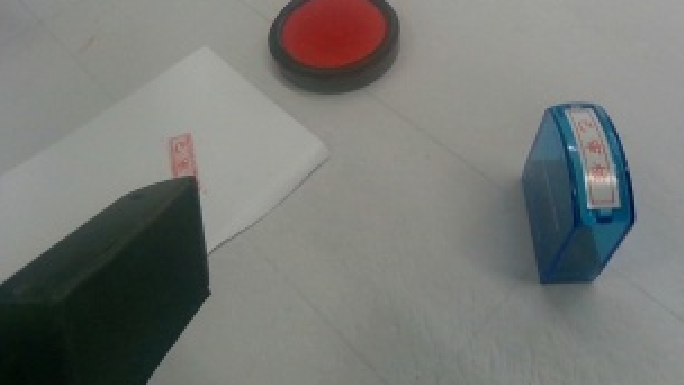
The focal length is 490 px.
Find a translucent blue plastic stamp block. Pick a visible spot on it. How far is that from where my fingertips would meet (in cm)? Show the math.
Where the fingertips would meet: at (440, 192), depth ≈ 11.2 cm
Translucent blue plastic stamp block: at (577, 178), depth ≈ 15.4 cm
Ahead = object depth - fingertip depth = 15.4 - 11.2 = 4.2 cm
Right of the fingertips ≈ 4.7 cm
Down from the fingertips ≈ -0.2 cm
Straight-line distance = sqrt(ahead^2 + right^2 + down^2) = sqrt(4.2^2 + 4.7^2 + (-0.2)^2) = 6.3 cm
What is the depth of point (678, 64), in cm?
24.9
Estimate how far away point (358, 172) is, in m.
0.225
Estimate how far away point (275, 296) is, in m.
0.197
